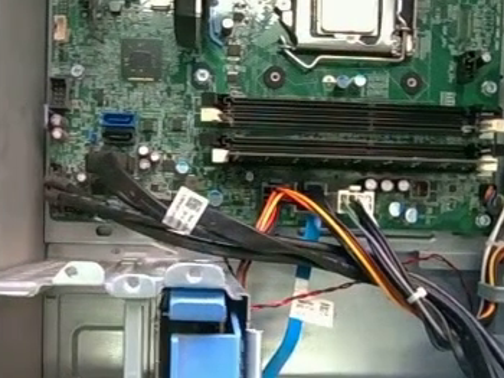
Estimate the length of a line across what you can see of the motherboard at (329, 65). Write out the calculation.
True size: about 24.6 cm
Opposite edges: (49, 61), (502, 68)
Apparent size = sqrt((502 - 49)^2 + (68 - 61)^2) = 453 px
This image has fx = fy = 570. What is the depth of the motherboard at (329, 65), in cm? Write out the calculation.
Distance from the camera = focal length * true size / apparent size = 570 * 24.6 / 453 = 31.0 cm
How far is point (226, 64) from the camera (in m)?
0.304
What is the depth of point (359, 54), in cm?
30.4
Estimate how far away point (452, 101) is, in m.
0.310
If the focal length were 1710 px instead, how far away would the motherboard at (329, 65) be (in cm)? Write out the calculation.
Distance from the camera = focal length * true size / apparent size = 1710 * 24.6 / 453 = 92.9 cm
